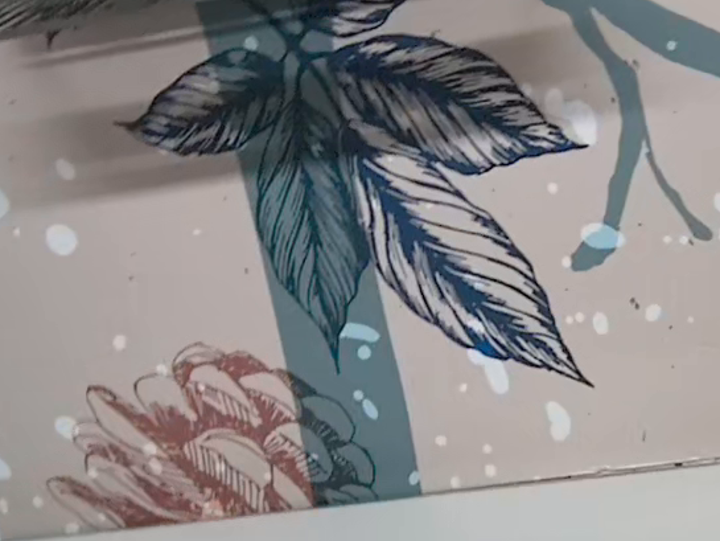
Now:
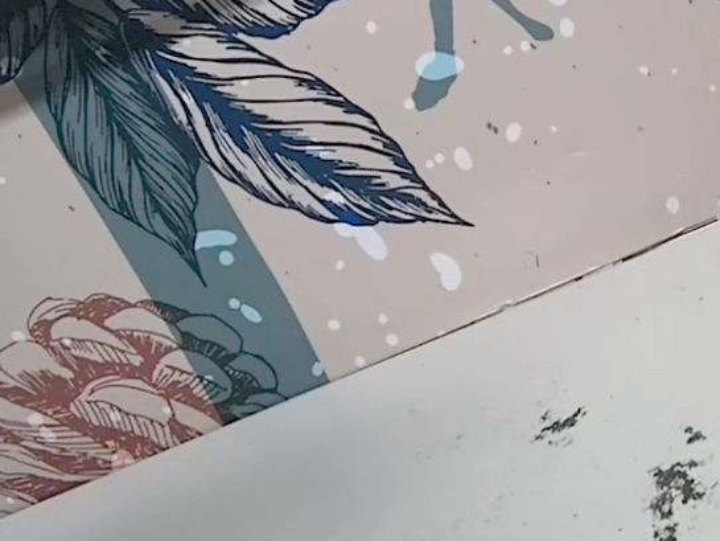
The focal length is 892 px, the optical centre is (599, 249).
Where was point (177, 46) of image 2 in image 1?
[382, 160]
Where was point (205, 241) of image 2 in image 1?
[351, 332]
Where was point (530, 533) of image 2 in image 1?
out of view
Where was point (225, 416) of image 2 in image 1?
[318, 497]
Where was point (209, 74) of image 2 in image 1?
[401, 190]
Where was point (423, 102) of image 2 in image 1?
[579, 264]
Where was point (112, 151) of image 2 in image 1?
[298, 232]
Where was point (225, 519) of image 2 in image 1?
out of view
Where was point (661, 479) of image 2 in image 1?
out of view
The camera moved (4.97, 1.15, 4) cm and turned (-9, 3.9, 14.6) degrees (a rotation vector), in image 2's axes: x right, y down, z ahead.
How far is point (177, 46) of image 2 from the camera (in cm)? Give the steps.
Same point in image 1: (382, 160)
Lens distortion: small, but non-square pixels can throw off triangulation
Estimated depth: about 56.6 cm
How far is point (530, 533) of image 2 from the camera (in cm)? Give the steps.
Same point in image 1: out of view, so can't triangulate
Estimated depth: about 39.6 cm
